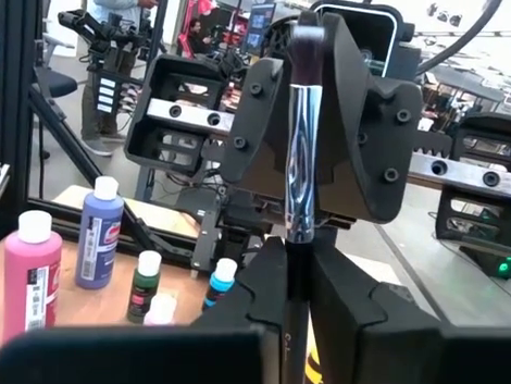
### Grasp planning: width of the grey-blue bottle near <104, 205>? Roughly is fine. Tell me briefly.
2 in

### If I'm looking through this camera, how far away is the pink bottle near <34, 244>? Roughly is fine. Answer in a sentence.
Its depth is about 14 in.

